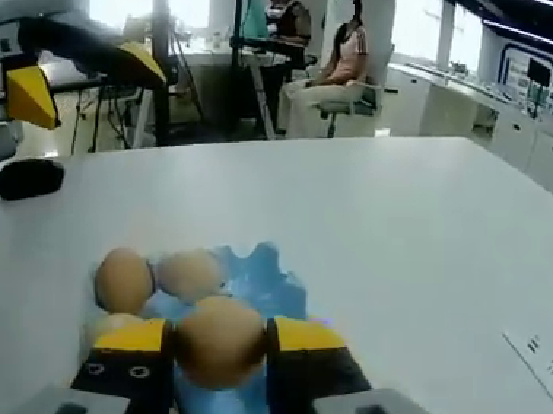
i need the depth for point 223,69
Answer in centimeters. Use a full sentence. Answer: From the viewpoint of this photo, point 223,69 is 180.7 centimeters away.
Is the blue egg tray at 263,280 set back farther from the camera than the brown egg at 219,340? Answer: yes
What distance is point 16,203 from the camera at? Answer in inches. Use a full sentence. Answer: The distance from the camera to point 16,203 is 10.4 inches.
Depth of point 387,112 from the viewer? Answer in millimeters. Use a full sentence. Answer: Measured from the camera, point 387,112 is 3060 millimeters away.
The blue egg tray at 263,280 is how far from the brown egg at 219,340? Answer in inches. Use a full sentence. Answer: The distance of the brown egg at 219,340 from the blue egg tray at 263,280 is about 5.0 inches.
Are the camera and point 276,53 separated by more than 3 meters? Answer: no
